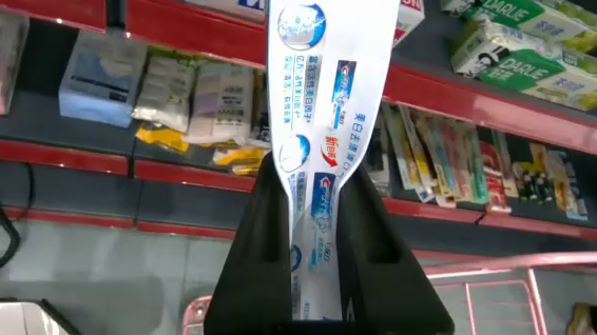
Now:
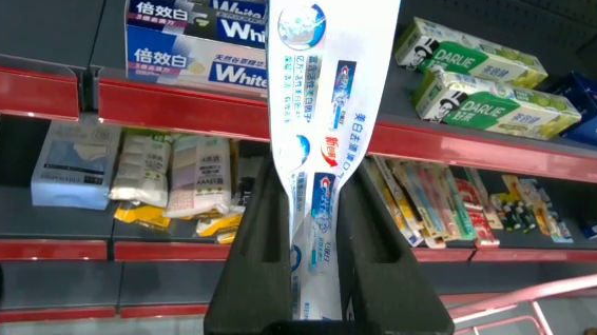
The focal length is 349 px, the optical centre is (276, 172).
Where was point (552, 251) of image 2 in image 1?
[563, 225]
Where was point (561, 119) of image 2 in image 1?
out of view
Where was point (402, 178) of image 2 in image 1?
[424, 133]
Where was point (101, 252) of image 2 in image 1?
[123, 168]
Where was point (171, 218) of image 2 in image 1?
[190, 143]
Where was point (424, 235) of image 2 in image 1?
[436, 192]
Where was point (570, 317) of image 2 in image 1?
[563, 289]
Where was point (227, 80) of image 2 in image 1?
[257, 6]
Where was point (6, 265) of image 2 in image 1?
[36, 167]
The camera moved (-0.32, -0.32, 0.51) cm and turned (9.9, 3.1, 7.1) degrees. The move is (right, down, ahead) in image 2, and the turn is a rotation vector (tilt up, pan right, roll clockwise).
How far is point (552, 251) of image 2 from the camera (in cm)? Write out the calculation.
Match in image 1: (563, 225)
Lens distortion: small
Corrected for the turn = (563, 225) rotated by (-9.9, -3.1, -7.1) degrees = (549, 250)
Parallax in x = 549 - 552 = -3 px, too small to triangulate
Estimated depth ≈ 101.2 cm
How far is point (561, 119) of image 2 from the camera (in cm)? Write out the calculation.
Match in image 1: out of view, so can't triangulate
Estimated depth ≈ 44.9 cm
